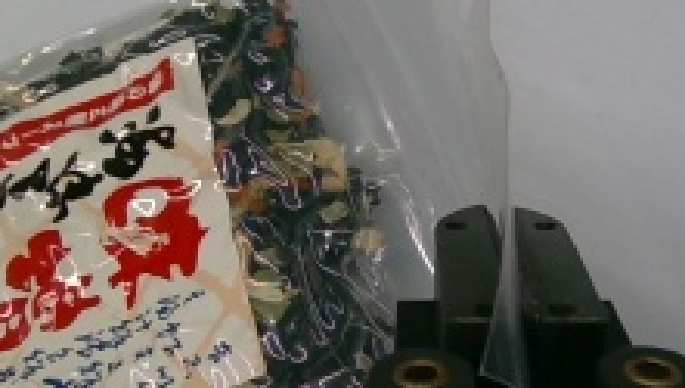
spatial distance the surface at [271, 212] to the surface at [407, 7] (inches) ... 3.1
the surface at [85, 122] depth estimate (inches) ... 7.0
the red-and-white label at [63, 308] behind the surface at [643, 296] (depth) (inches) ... 0.8
